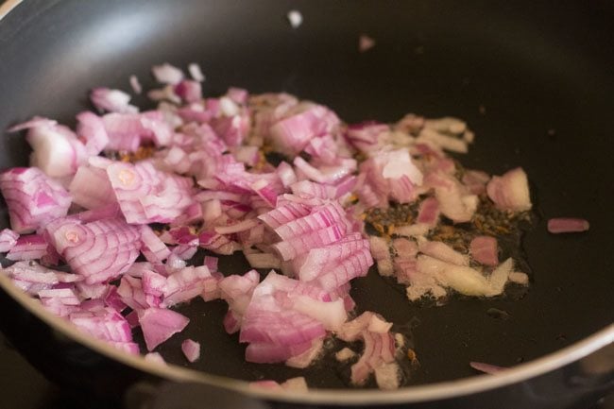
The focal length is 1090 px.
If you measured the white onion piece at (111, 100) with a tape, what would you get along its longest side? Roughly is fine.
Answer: 2 cm.
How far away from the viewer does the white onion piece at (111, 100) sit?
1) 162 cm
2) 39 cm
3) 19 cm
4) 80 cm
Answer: 2)
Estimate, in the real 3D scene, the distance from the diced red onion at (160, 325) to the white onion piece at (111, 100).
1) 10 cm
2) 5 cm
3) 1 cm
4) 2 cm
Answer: 1)
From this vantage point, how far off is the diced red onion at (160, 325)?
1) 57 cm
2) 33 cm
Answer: 2)
